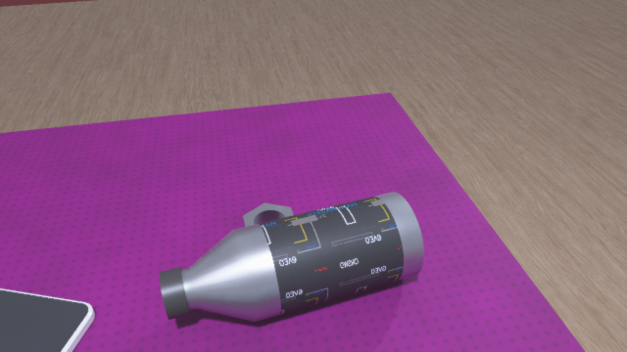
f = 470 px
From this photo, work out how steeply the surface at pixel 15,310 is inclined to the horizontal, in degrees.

0

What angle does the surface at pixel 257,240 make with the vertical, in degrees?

86

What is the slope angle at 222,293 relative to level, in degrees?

67

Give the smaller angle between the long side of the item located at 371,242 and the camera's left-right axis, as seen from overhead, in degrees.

19

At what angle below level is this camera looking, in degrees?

36

